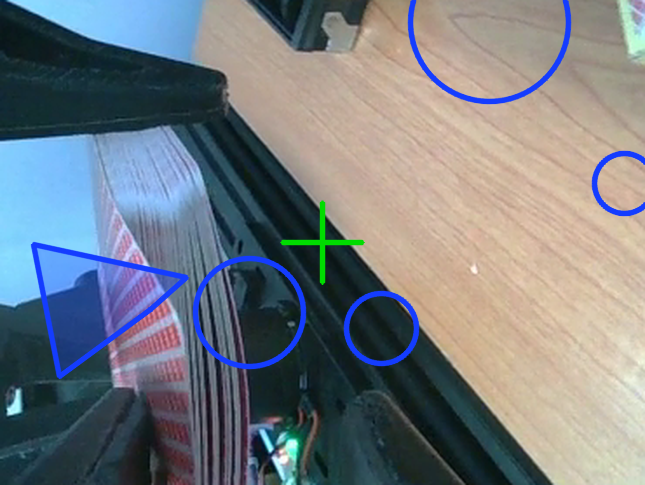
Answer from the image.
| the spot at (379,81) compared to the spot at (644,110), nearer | The spot at (644,110) |
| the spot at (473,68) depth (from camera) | 27.4 centimetres |
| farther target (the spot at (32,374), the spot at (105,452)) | The spot at (32,374) |
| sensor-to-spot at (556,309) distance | 24.5 centimetres |
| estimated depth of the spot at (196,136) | 54.6 centimetres |
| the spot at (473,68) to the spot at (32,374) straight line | 19.8 centimetres |
